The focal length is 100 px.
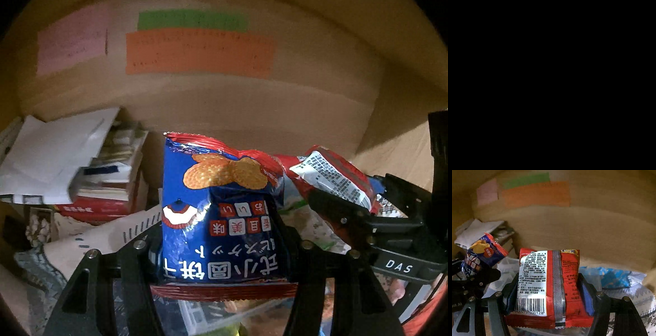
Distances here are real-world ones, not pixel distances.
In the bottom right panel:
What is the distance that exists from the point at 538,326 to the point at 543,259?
0.074 meters

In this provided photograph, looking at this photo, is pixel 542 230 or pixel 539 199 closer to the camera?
pixel 539 199

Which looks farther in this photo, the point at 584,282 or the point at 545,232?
the point at 545,232

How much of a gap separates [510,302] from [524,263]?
5.5cm

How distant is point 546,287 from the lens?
8.5 cm

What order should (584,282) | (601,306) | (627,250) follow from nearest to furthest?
(601,306)
(584,282)
(627,250)

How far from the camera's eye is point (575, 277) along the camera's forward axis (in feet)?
0.314

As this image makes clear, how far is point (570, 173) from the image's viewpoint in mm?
157

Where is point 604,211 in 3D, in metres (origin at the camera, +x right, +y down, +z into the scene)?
(0.118, -0.095, 0.186)

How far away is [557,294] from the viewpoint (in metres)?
0.079

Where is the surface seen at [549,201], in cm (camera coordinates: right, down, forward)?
(-1.0, -12.9, 21.5)

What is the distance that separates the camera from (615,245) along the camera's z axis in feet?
0.724

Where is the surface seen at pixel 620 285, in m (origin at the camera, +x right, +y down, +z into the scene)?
(0.210, 0.101, 0.237)

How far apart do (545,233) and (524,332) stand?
267mm

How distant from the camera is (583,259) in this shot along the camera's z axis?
285 millimetres

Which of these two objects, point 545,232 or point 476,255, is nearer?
point 476,255

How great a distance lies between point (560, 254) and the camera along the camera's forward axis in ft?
0.391

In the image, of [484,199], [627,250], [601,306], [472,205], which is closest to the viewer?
[601,306]

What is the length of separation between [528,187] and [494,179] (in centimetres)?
14.9

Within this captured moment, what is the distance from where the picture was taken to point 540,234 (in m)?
0.283

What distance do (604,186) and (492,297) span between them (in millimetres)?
260

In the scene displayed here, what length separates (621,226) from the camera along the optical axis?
0.617 feet

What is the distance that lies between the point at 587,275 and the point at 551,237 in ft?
0.509
